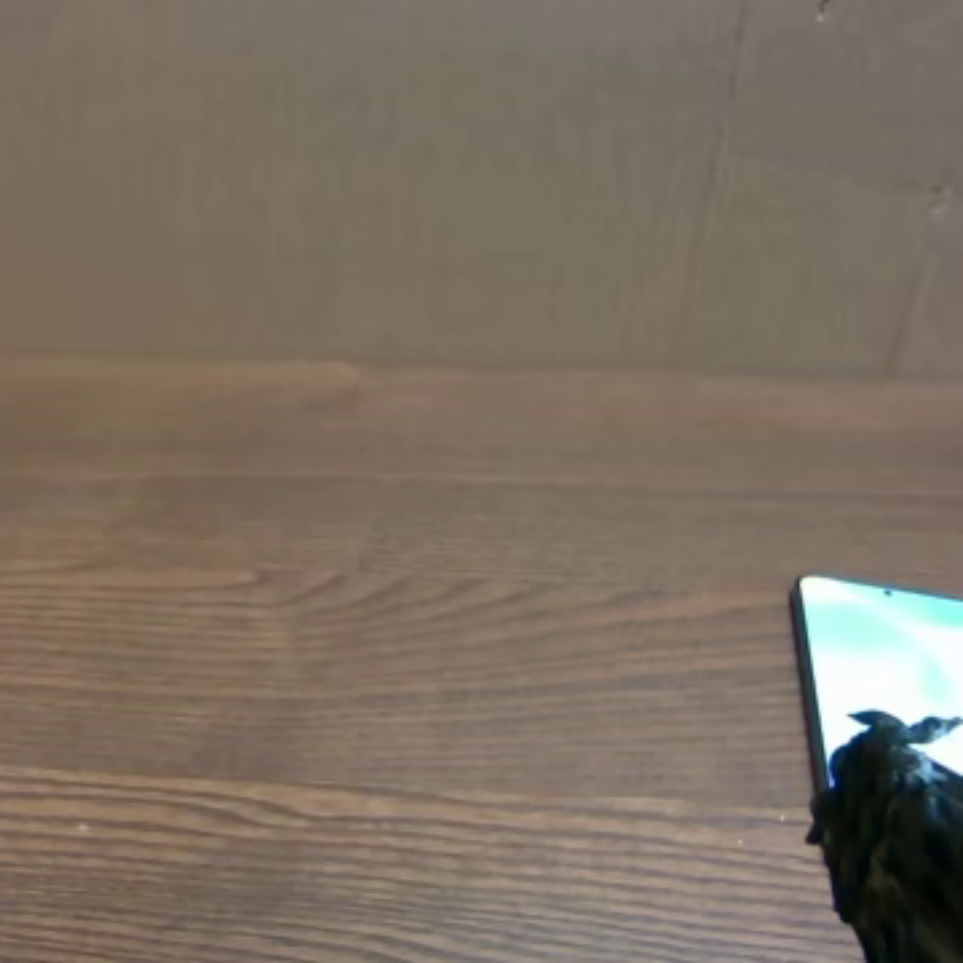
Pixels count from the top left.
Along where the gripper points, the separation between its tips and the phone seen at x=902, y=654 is 21 cm.
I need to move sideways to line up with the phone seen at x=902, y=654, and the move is 22 cm to the right.
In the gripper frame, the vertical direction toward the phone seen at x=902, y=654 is down.
